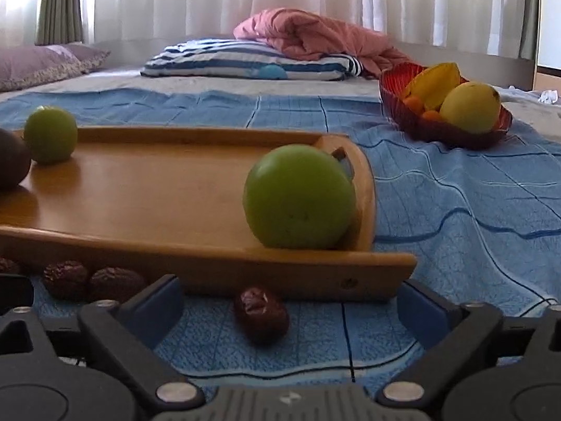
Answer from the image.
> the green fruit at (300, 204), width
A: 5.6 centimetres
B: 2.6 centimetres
A
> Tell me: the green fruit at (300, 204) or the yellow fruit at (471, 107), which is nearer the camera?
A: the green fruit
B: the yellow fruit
A
